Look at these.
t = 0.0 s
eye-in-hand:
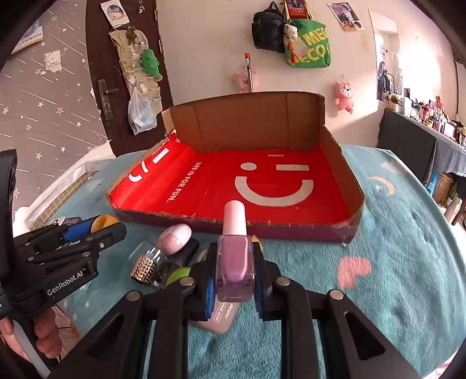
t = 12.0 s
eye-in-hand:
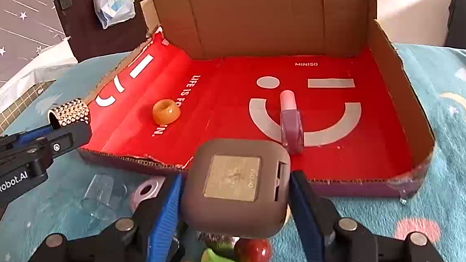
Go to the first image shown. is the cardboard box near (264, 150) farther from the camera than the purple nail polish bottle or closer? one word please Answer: Farther
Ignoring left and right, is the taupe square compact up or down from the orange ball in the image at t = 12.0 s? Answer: Down
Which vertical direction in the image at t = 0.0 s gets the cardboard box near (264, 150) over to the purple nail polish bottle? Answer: Down
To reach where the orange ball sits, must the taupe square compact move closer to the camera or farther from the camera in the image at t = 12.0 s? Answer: Farther
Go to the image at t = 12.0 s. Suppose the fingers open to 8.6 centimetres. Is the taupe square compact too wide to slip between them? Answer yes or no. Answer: No
